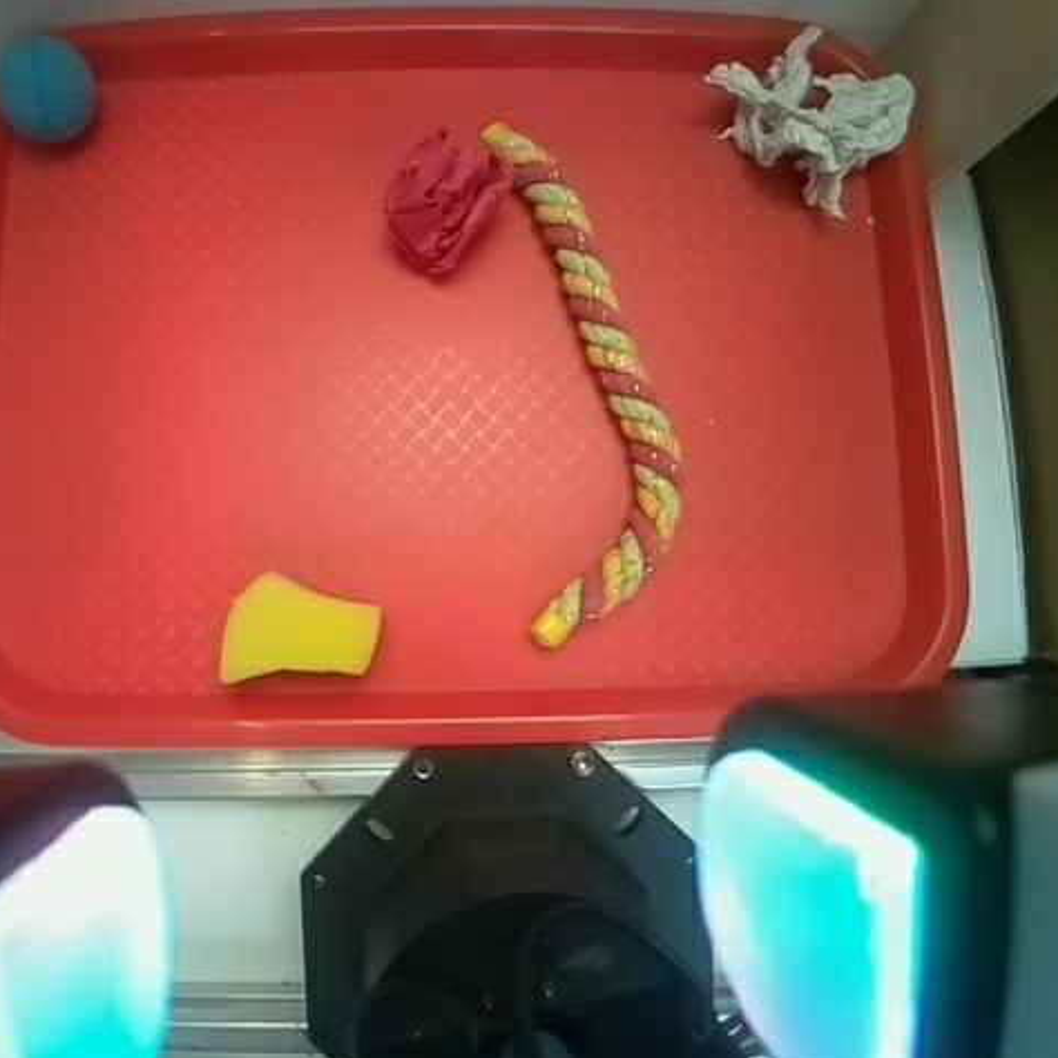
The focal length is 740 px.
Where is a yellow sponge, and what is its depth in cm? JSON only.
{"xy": [300, 630], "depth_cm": 28.3}
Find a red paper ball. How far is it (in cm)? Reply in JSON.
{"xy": [438, 197], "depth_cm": 28.5}
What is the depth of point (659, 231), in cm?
31.2
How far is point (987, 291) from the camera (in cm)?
31.9
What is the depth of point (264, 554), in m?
0.298
